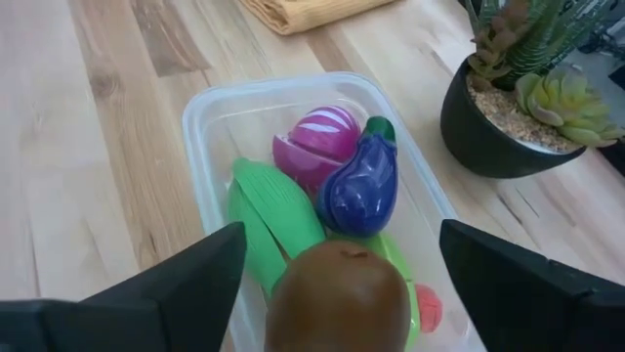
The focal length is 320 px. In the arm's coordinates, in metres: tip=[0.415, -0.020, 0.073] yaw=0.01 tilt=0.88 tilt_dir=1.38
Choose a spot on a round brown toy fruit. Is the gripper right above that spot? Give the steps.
Round brown toy fruit: at (336, 291)
Where the gripper would land: (340, 236)
Gap right in the picture ≈ -0.004 m
Gap up in the picture ≈ -0.020 m
Picture right, in the arm's axes = (cos(yaw), sin(yaw)) = (cos(0.01), sin(0.01)) = (1.000, 0.010)
Picture up, in the arm's axes = (-sin(yaw), cos(yaw)) = (-0.010, 1.000)
Move = gap right · picture right + gap up · picture up = -0.004 · (1.000, 0.010) + (-0.020) · (-0.010, 1.000) = (-0.004, -0.020) m
Goal = tip + move = (0.415, -0.020) + (-0.004, -0.020) = (0.411, -0.040) m
Length of the move = √((-0.004)² + (-0.020)²) = 0.02040 m
Lined up (within 0.02 m)? 0.02040 ≥ 0.02, so no
